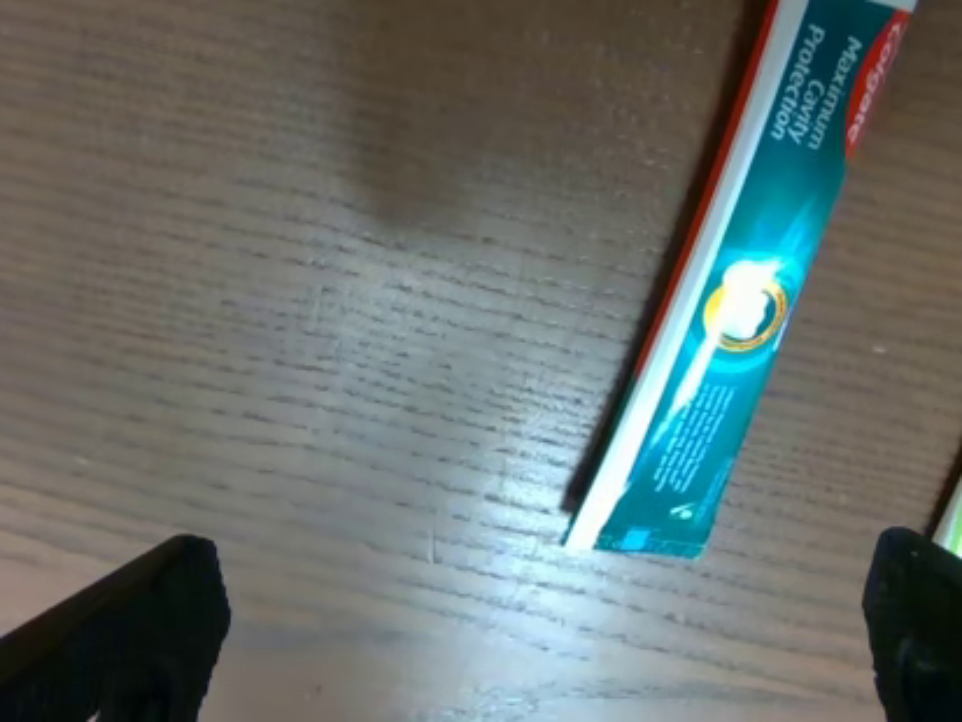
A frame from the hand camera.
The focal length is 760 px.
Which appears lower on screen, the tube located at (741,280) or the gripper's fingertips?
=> The gripper's fingertips are lower in the image.
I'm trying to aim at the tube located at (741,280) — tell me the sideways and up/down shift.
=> About 39 mm to the right and 17 mm up.
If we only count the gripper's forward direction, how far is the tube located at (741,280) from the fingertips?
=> About 51 mm, forward only.
